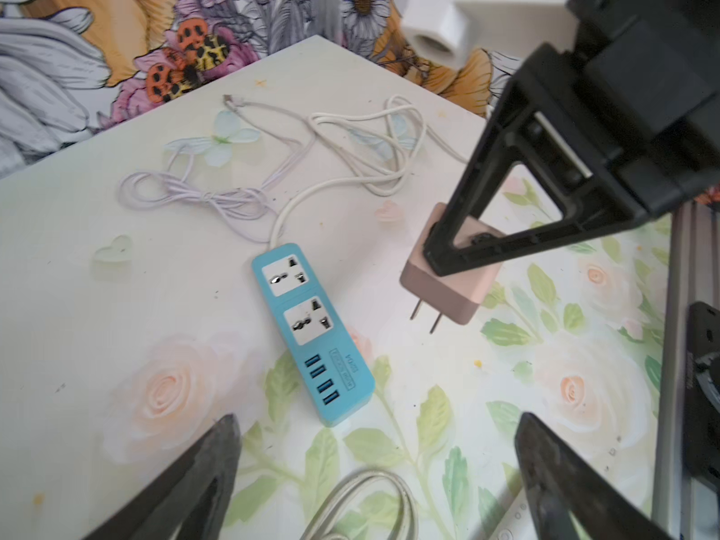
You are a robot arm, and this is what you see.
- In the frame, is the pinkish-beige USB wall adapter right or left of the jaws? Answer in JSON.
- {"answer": "right"}
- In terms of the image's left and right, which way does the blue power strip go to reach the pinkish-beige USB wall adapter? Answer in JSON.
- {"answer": "right"}
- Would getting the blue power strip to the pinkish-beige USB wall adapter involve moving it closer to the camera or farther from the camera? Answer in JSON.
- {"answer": "closer"}
